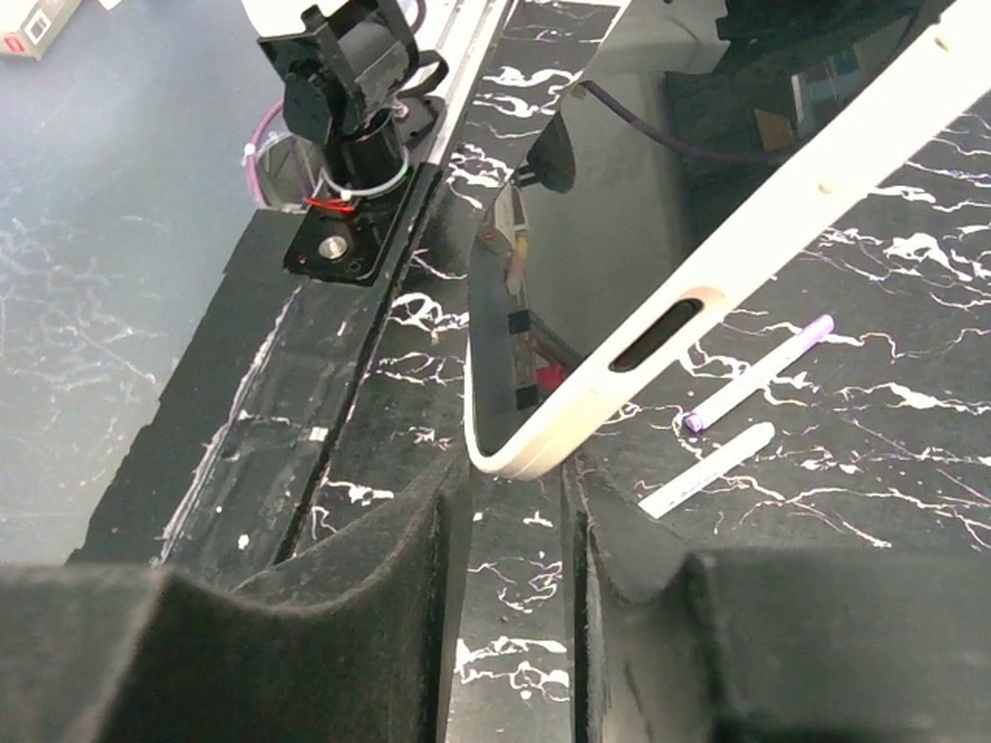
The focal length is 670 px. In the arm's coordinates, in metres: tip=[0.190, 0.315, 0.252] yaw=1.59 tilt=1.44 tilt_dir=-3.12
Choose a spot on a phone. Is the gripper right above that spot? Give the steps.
Phone: at (646, 225)
Spot straight below the gripper: (513, 457)
Offset right in the picture ≈ 0.023 m
Offset up in the picture ≈ 0.010 m
Picture right, in the arm's axes = (cos(yaw), sin(yaw)) = (cos(1.59), sin(1.59)) = (-0.019, 1.000)
Picture up, in the arm's axes = (-sin(yaw), cos(yaw)) = (-1.000, -0.019)
Move = offset right · picture right + offset up · picture up = 0.023 · (-0.019, 1.000) + 0.010 · (-1.000, -0.019) = (-0.010, 0.023) m
Target = tip + move = (0.190, 0.315) + (-0.010, 0.023) = (0.180, 0.338) m
Length of the move = √((-0.010)² + 0.023²) = 0.025 m
Lined up (within 0.02 m)? 0.025 ≥ 0.02, so no
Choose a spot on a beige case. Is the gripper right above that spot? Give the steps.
Beige case: at (988, 34)
Spot straight below the gripper: (513, 457)
Offset right in the picture ≈ 0.055 m
Offset up in the picture ≈ 0.001 m
Picture right, in the arm's axes = (cos(yaw), sin(yaw)) = (cos(1.59), sin(1.59)) = (-0.019, 1.000)
Picture up, in the arm's axes = (-sin(yaw), cos(yaw)) = (-1.000, -0.019)
Move = offset right · picture right + offset up · picture up = 0.055 · (-0.019, 1.000) + 0.001 · (-1.000, -0.019) = (-0.002, 0.055) m
Target = tip + move = (0.190, 0.315) + (-0.002, 0.055) = (0.188, 0.370) m
Length of the move = √((-0.002)² + 0.055²) = 0.055 m
Lined up (within 0.02 m)? 0.055 ≥ 0.02, so no
